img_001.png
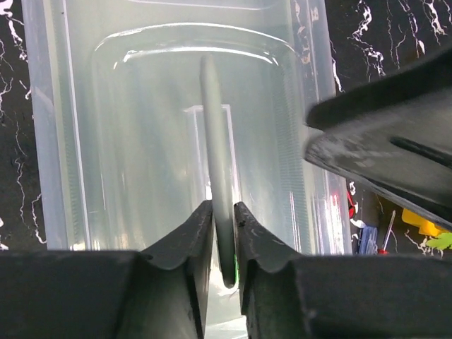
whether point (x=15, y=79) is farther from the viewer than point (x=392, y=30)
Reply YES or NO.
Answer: NO
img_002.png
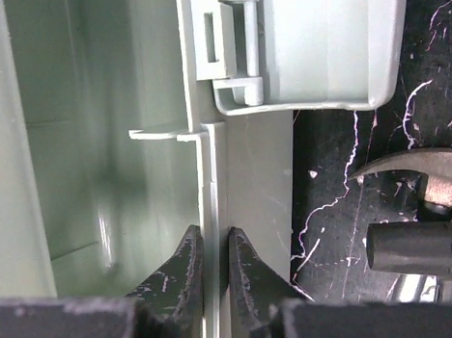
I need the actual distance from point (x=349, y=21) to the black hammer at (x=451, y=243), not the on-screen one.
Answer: about 10.1 cm
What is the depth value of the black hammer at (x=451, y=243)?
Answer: about 15.3 cm
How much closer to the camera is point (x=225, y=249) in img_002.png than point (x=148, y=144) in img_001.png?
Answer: 18.6 cm
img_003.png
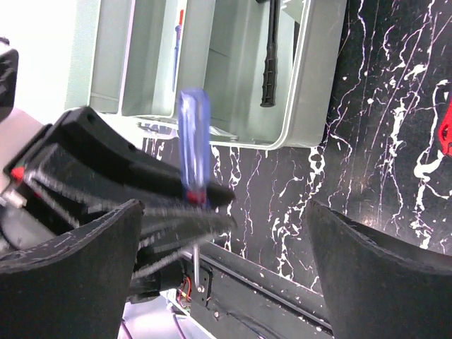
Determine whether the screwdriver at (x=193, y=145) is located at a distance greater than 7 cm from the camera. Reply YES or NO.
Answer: YES
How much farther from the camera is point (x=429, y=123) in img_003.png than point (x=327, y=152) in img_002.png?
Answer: 7.9 cm
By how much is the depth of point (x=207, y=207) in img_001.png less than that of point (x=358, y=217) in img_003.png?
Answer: 20.6 cm
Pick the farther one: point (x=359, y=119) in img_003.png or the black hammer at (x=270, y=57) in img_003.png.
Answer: the black hammer at (x=270, y=57) in img_003.png
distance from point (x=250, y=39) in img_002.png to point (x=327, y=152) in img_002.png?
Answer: about 10.7 cm
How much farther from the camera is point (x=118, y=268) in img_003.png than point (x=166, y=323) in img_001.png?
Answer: 6.2 cm
